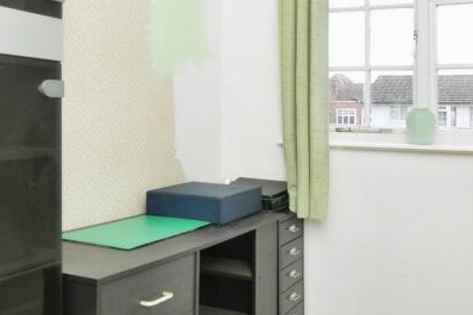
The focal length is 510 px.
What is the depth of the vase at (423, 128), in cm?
243.0
